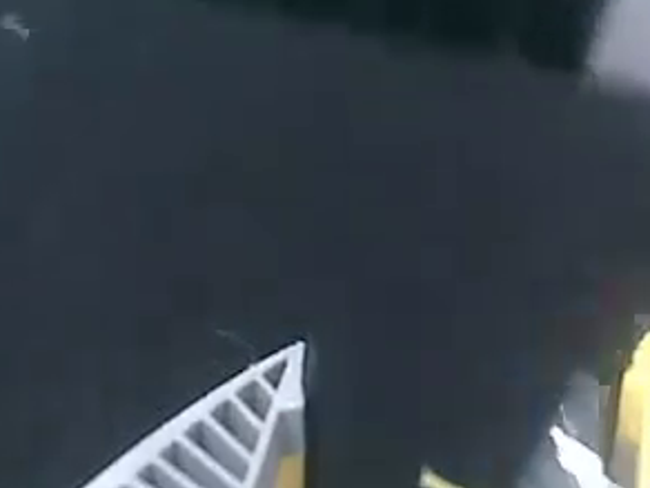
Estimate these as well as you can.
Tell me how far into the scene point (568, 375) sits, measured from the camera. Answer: 34.9 cm
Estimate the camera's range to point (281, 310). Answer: 34.8 cm
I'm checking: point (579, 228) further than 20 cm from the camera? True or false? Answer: true
